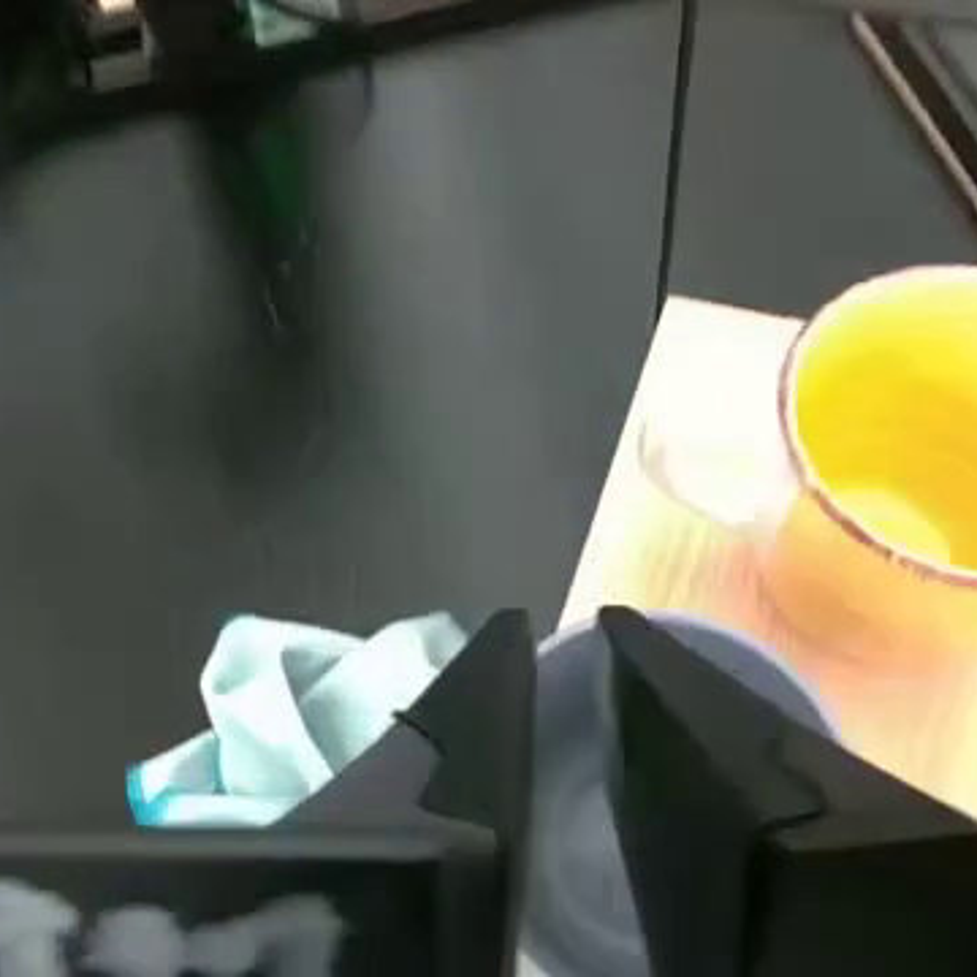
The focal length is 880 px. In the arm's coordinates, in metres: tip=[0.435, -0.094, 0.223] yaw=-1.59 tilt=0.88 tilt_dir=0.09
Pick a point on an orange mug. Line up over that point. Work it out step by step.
Orange mug: pixel (975, 449)
Where the gripper would land: (592, 860)
Error right in the picture ≈ 0.117 m
Error up in the picture ≈ 0.096 m
Picture right, in the arm's axes = (cos(yaw), sin(yaw)) = (cos(-1.59), sin(-1.59)) = (-0.019, -1.000)
Picture up, in the arm's axes = (-sin(yaw), cos(yaw)) = (1.000, -0.019)
Move = error right * picture right + error up * picture up = 0.117 * (-0.019, -1.000) + 0.096 * (1.000, -0.019) = (0.094, -0.119) m
Target = tip + move = (0.435, -0.094) + (0.094, -0.119) = (0.529, -0.213) m
Length of the move = sqrt(0.094^2 + (-0.119)^2) = 0.152 m
Lined up already (within 0.02 m)? 0.152 >= 0.02, so no
